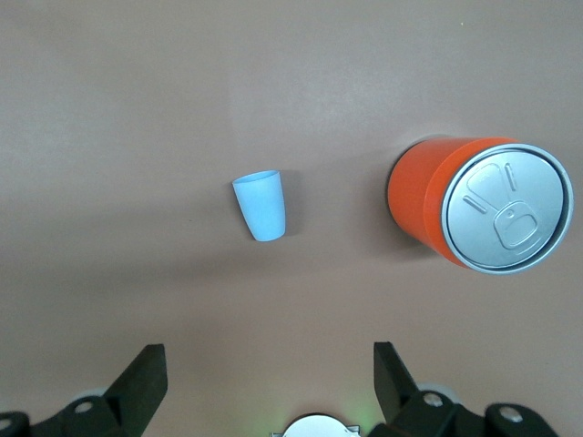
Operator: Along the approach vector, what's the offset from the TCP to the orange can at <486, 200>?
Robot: About 27.4 cm, forward only.
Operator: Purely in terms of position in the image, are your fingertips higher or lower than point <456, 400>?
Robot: In the image, the fingertips appear higher than point <456, 400>.
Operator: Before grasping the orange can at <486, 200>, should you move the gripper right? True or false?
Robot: true
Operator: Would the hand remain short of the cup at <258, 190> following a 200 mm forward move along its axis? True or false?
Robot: true
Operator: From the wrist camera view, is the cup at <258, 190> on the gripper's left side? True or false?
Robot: true
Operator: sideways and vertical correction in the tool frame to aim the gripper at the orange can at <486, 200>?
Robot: Move 25.2 cm to the right and 5.2 cm up.
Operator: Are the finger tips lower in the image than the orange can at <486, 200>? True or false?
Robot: True.
